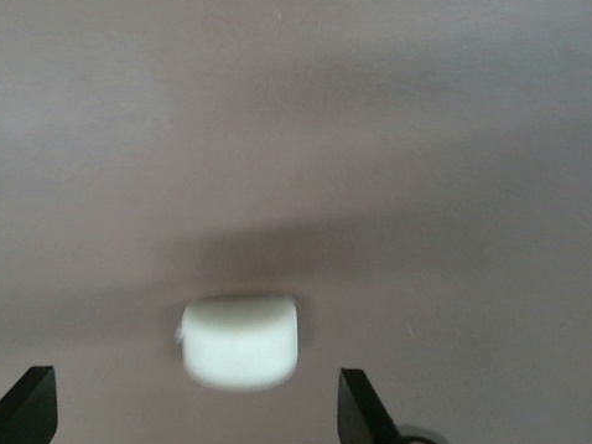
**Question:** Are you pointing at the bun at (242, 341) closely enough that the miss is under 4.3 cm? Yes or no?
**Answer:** yes

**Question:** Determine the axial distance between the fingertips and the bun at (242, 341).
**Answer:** 7.0 cm

